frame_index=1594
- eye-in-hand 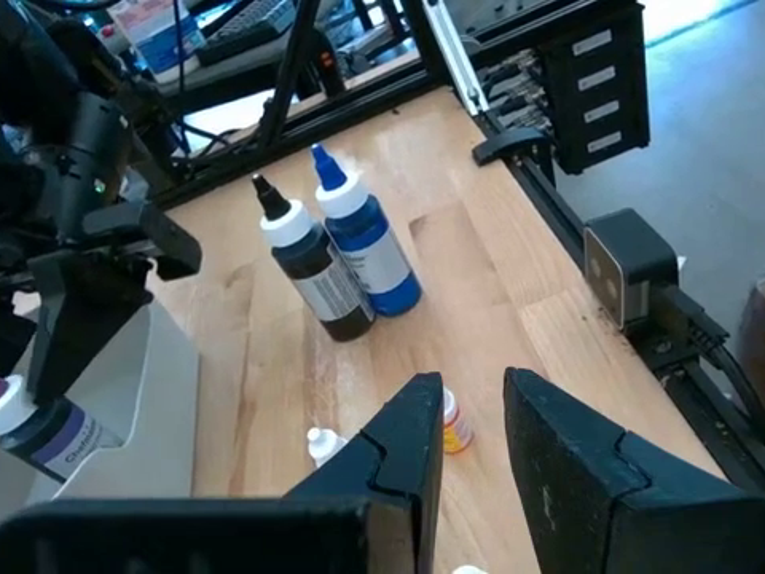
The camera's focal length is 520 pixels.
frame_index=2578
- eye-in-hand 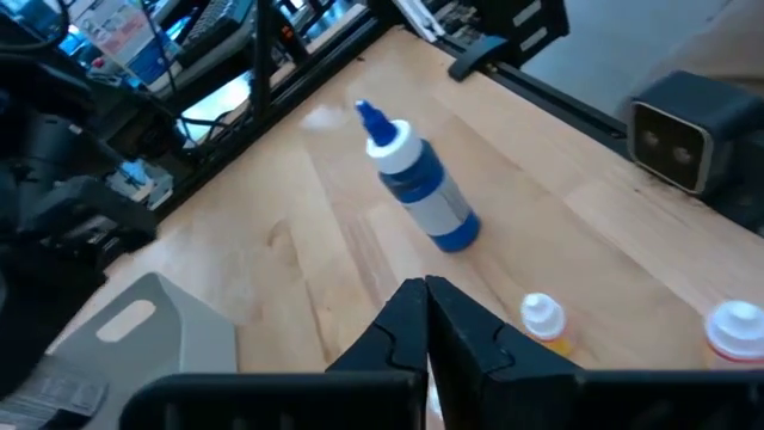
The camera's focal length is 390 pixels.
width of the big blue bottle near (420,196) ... 0.033 metres.
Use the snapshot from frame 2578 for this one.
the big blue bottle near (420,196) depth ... 0.215 metres.
